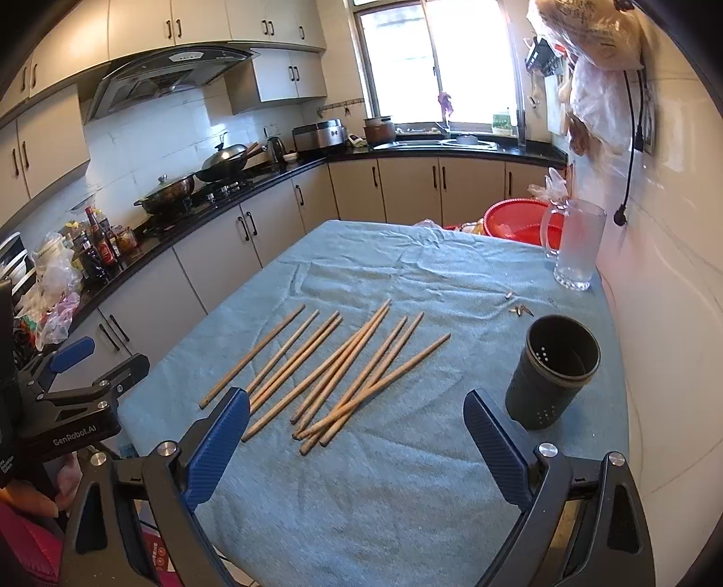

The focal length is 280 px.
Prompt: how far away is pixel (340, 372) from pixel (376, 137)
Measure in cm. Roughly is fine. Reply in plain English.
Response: Best guess: 187 centimeters.

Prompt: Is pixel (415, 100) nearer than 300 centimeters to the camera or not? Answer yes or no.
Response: yes

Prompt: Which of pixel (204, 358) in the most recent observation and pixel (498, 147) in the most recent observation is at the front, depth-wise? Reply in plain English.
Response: That would be pixel (204, 358) in the most recent observation.

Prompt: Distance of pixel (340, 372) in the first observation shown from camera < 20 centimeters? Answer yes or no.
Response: no

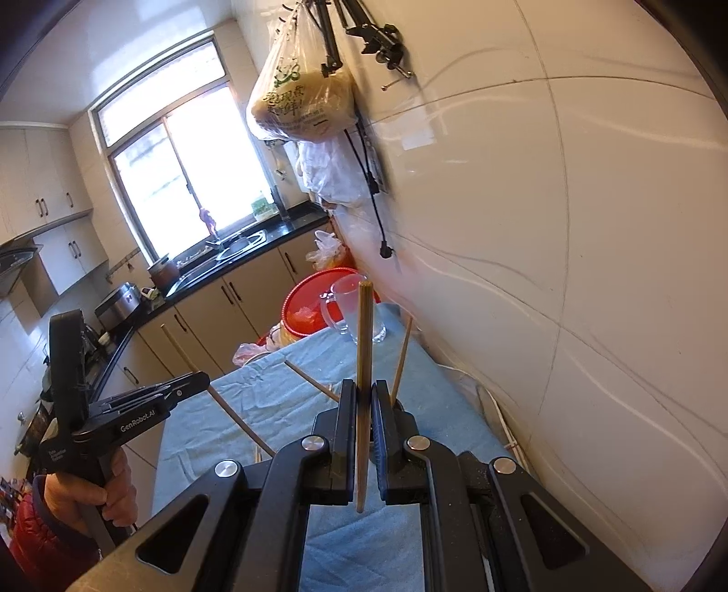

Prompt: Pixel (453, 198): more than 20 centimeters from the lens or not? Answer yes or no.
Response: yes

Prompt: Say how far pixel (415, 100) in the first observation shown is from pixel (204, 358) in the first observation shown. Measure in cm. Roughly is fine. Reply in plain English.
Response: About 217 centimeters, straight-line.

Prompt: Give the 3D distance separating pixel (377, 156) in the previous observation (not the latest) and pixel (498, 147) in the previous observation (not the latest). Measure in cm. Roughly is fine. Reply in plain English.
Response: Roughly 72 centimeters in a straight line.

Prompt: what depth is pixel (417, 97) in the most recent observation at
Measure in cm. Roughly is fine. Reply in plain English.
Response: Approximately 33 centimeters.

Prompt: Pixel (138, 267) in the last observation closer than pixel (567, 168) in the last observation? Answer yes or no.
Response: no

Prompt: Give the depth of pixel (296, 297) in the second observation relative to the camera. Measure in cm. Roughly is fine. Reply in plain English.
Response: Close to 109 centimeters.

